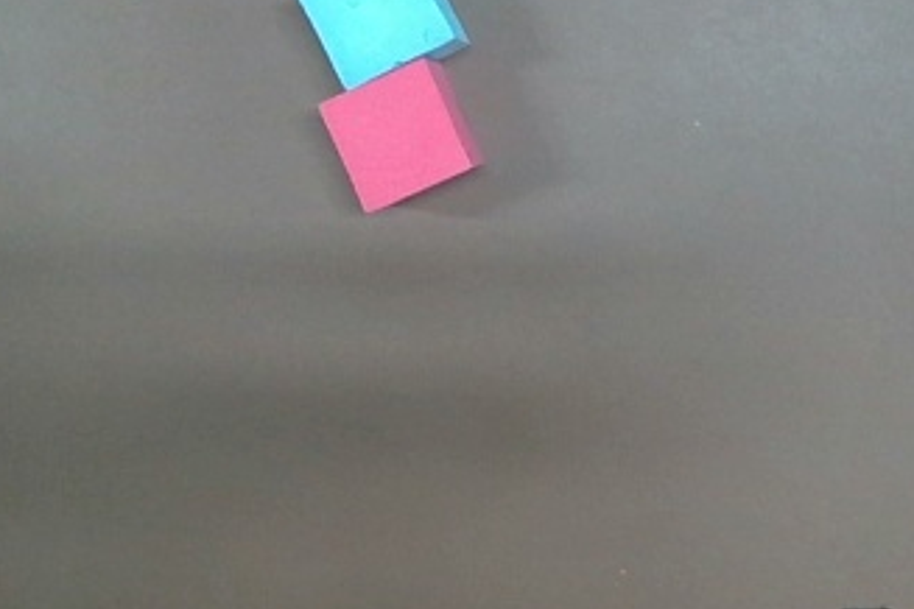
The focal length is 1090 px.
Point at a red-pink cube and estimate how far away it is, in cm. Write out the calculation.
Location: (401, 132)
Endpoints: (341, 160), (456, 109)
Span in pixels = sqrt((456 - 341)**2 + (160 - 109)**2) = 126 px
Actual span ~ 6.3 cm
Depth = focal length * actual span / span in pixels = 1090 * 6.3 / 126 = 54.5 cm
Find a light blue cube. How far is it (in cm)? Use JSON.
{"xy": [381, 12], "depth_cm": 53.2}
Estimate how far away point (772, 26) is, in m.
0.581
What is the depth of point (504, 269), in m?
0.602
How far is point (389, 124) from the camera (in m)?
0.538
